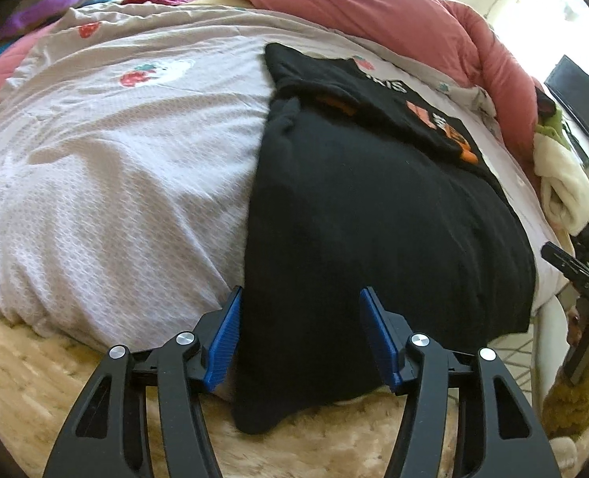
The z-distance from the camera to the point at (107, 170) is 10.2 cm.
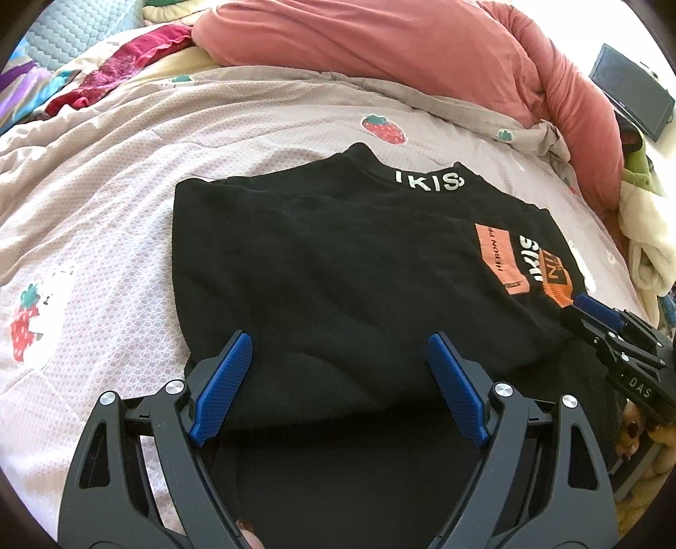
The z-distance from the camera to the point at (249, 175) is 19.5 cm.
